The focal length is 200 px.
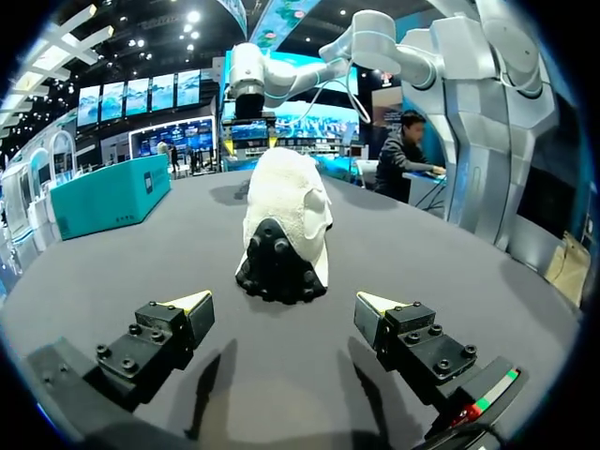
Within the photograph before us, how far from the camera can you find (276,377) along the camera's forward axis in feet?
0.330

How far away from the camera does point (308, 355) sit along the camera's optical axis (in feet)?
0.384

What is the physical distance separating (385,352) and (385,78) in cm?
550.6

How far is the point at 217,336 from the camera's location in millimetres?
129

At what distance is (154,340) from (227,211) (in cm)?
36.8

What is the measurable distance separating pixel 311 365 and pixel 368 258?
0.155 m

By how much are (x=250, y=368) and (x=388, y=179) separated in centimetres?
164.2

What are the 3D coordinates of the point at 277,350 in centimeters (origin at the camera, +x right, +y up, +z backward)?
(-1.2, -9.0, -12.1)

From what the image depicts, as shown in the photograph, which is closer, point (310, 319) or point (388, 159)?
point (310, 319)

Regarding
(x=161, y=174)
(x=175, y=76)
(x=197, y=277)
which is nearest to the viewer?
(x=197, y=277)

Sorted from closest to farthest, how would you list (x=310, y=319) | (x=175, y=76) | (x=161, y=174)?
1. (x=310, y=319)
2. (x=161, y=174)
3. (x=175, y=76)

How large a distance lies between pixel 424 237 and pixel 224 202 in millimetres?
429

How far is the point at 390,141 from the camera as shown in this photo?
1.344m

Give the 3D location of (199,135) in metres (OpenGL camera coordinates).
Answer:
(-2.558, 2.412, -4.558)

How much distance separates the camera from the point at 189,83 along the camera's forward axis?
3.742 meters

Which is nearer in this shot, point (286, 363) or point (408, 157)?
point (286, 363)

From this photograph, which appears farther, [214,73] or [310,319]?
[214,73]

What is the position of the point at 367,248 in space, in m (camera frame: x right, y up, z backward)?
(0.099, -0.033, -0.251)

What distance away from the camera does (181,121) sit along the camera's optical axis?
4192mm

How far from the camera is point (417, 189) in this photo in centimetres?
105.4

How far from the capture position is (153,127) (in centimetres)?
387.8

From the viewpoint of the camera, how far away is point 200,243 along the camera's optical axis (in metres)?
0.268

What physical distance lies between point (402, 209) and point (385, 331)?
0.402m
